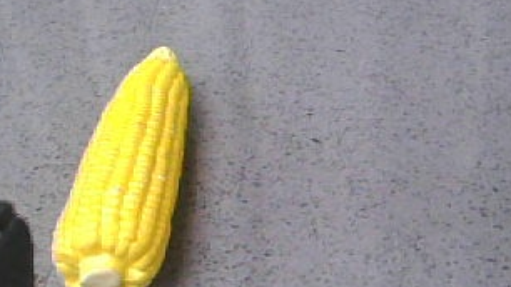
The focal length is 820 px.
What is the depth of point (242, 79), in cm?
52.2
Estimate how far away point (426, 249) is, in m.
0.39
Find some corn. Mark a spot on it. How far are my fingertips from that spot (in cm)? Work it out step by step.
Where the fingertips would meet: pixel (294, 254), depth ≈ 11.7 cm
Corn: pixel (114, 227), depth ≈ 35.0 cm
Ahead = object depth - fingertip depth = 35.0 - 11.7 = 23.3 cm
Right of the fingertips ≈ -7.1 cm
Down from the fingertips ≈ 5.3 cm
Distance = √(ahead² + right² + down²) = √(23.3² + (-7.1)² + 5.3²) = 24.9 cm
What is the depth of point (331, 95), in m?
0.50
